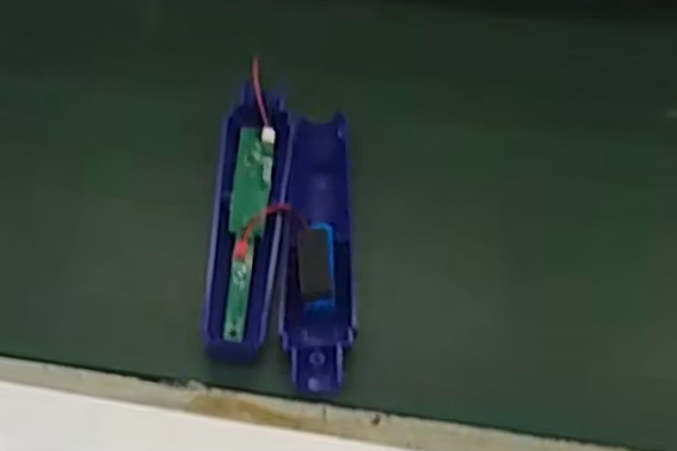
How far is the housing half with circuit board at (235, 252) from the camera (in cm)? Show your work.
Edge pixels: (252, 64), (220, 363)
Physical size ≈ 16.4 cm
Size in pixels = √((252 - 220)² + (363 - 64)²) = 301 px
Focal length ≈ 890 px
Distance from the camera = focal length × physical size / size in pixels = 890 × 16.4 / 301 = 48.5 cm
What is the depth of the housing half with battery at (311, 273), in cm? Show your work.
Edge pixels: (317, 121), (317, 398)
Physical size ≈ 14.7 cm
Size in pixels = 398 - 121 = 277 px
Distance from the camera = focal length × physical size / size in pixels = 890 × 14.7 / 277 = 47.2 cm
